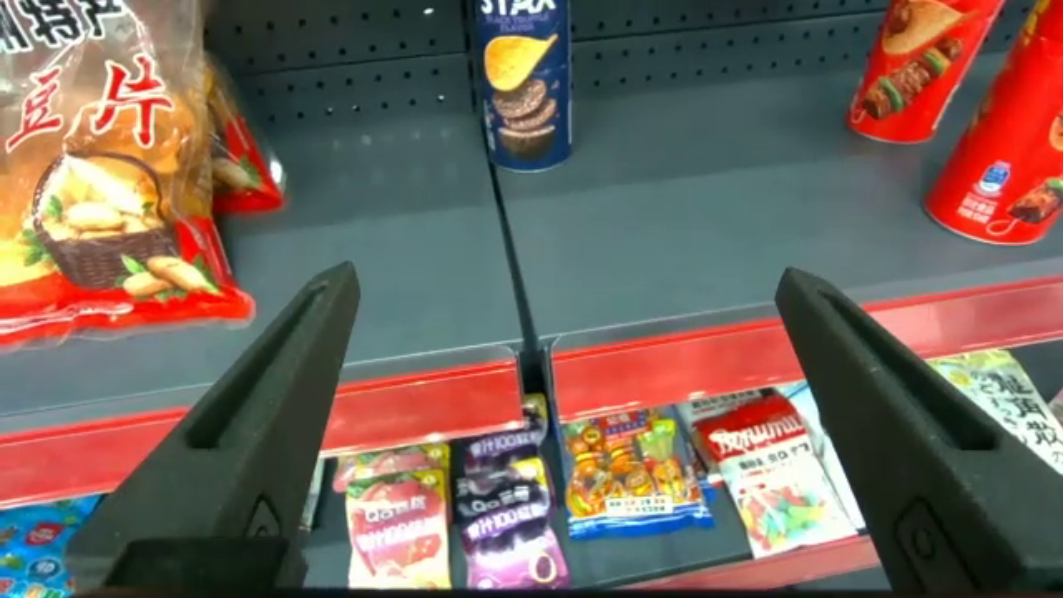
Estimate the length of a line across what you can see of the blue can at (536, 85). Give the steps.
Real size ≈ 6.8 cm
Opposite edges: (476, 87), (571, 84)
Apparent size = √((571 − 476)² + (87 − 84)²) = 95 px
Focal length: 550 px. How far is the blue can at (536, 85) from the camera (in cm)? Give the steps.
Depth = focal length × real size / apparent size = 550 × 6.8 / 95 = 39.4 cm
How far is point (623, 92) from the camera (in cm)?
51.5
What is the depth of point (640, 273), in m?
0.331
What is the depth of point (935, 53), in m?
0.384
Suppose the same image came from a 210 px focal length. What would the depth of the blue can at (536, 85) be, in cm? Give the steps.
Depth = focal length × real size / apparent size = 210 × 6.8 / 95 = 15.0 cm
